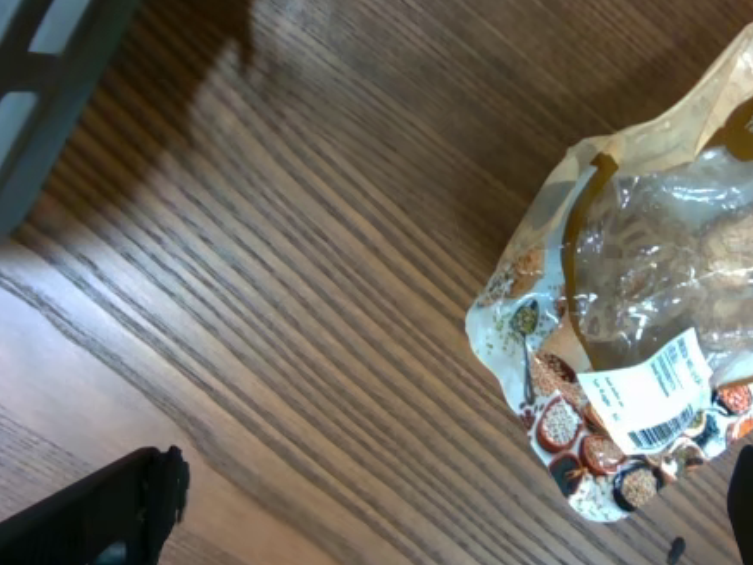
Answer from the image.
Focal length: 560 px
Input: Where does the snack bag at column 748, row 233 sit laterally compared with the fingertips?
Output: Roughly 8.4 cm to the right for the snack bag.
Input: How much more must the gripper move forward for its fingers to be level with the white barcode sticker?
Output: 7.2 cm along the approach axis.
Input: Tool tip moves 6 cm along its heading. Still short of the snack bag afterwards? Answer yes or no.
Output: yes
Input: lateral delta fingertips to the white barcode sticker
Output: Roughly 6.2 cm to the right.
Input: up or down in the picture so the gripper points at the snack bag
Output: The gripper should go up.
